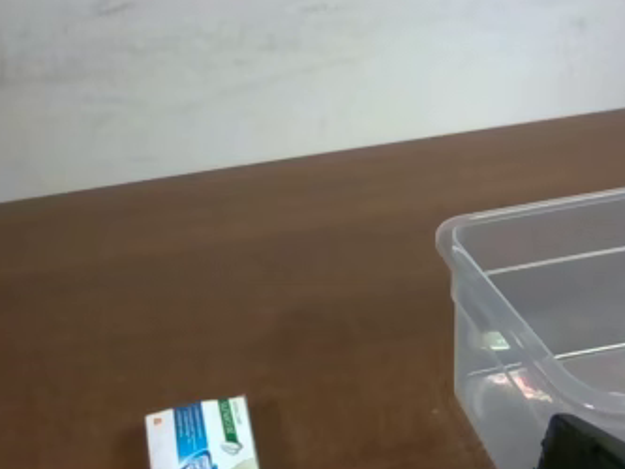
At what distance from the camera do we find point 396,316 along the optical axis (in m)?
0.399

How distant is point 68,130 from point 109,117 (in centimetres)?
4.2

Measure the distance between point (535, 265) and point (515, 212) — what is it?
0.033 meters

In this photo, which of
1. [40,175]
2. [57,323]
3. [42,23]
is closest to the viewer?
[57,323]

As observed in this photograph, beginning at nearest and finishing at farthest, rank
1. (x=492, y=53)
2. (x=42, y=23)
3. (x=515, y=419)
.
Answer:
(x=515, y=419)
(x=42, y=23)
(x=492, y=53)

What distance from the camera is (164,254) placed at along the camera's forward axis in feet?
1.567

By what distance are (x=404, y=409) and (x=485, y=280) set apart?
0.334 ft

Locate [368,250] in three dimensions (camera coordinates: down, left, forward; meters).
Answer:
(0.012, -0.041, 0.468)

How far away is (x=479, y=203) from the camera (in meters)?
0.523

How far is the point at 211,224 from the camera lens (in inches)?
20.34

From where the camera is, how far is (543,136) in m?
0.638

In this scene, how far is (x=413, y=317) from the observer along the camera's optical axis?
396 millimetres

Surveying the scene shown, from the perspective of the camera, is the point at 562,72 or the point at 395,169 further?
the point at 562,72

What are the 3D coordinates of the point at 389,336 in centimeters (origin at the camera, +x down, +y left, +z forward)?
(6.3, -4.6, 38.1)

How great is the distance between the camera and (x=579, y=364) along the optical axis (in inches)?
13.76

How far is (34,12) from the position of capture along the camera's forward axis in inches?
19.85

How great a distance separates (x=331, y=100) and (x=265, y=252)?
20.6 centimetres

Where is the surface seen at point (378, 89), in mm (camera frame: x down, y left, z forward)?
(-144, -63, 613)

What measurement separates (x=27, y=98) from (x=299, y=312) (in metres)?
0.335

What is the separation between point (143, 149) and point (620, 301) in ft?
1.403

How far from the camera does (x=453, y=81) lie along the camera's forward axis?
627 mm

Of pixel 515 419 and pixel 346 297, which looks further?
pixel 346 297

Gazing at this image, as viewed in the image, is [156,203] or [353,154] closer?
[156,203]
